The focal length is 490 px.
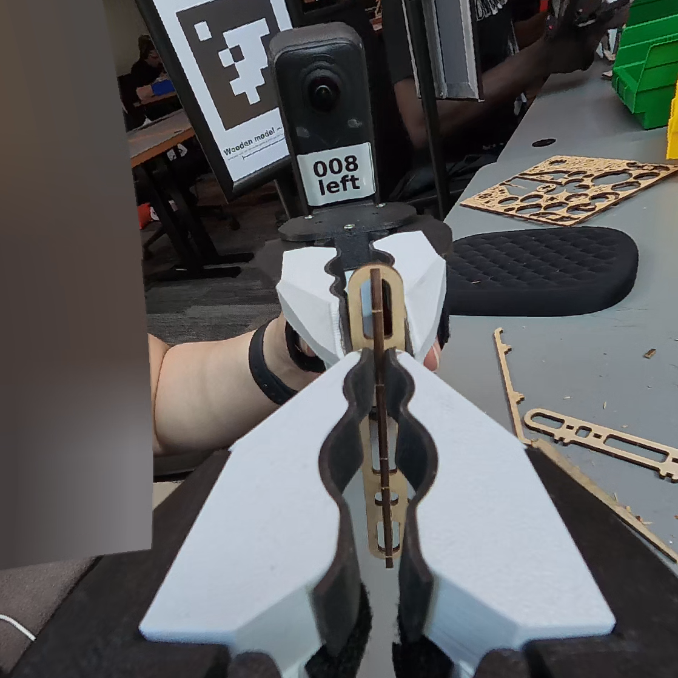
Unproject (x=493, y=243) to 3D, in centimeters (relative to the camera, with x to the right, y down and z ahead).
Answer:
(15.2, -8.8, 46.8)

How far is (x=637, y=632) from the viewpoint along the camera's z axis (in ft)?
0.18

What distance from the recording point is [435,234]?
23.0cm

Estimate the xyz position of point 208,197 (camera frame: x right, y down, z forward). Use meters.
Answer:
(-0.942, -1.036, 3.989)

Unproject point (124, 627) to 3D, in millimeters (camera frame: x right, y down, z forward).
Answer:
(-28, 38, 63)

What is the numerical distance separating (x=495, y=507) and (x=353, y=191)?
23.5 cm

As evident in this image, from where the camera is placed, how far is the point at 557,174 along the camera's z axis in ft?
2.01

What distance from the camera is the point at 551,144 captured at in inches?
29.67

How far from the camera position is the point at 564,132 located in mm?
779

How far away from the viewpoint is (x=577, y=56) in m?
0.97

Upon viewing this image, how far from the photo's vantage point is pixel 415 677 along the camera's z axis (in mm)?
190

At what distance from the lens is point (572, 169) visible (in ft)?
1.98

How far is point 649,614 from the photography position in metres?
0.06
